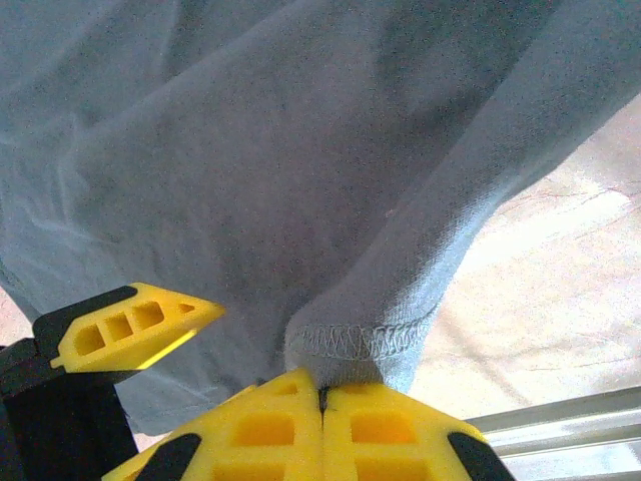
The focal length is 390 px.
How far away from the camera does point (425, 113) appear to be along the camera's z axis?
17.0 centimetres

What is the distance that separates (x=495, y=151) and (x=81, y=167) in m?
0.254

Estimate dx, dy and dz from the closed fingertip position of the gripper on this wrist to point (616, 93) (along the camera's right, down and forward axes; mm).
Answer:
(72, -72, 3)

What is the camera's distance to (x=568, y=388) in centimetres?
19.9

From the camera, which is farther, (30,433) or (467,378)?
(467,378)

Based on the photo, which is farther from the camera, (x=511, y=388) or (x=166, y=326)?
(x=511, y=388)

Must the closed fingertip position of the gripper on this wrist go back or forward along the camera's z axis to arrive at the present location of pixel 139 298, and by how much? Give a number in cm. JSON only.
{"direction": "forward", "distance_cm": 7.0}

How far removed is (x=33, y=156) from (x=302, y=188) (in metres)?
0.200

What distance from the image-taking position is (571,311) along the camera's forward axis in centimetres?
18.2

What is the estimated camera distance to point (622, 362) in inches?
7.23

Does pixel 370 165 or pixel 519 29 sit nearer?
pixel 519 29

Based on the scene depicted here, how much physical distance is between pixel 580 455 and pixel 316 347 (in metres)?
0.213

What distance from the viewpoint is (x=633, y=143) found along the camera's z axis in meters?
0.149

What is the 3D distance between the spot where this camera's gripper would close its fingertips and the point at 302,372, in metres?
0.010

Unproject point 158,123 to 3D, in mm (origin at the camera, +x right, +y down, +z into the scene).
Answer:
(-88, -66, 220)

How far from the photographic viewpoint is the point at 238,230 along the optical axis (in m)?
0.230

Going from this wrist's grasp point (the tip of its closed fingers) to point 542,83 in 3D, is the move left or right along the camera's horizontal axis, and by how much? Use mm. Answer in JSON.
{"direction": "right", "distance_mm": 55}

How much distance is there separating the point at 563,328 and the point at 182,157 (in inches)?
8.54

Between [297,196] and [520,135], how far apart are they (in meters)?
0.125

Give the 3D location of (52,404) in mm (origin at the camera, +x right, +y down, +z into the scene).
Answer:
(-105, 65, 156)

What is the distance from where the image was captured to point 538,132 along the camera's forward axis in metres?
0.098

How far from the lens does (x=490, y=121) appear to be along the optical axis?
10.2 cm

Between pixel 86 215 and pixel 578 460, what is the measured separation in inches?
13.31

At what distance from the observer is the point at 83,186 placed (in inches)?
10.29

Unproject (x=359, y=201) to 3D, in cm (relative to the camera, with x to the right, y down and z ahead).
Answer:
(2.2, -2.0, 19.6)

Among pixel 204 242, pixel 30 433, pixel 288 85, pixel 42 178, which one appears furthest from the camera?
pixel 42 178

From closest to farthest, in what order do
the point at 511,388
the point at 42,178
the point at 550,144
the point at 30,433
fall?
the point at 550,144 < the point at 30,433 < the point at 511,388 < the point at 42,178
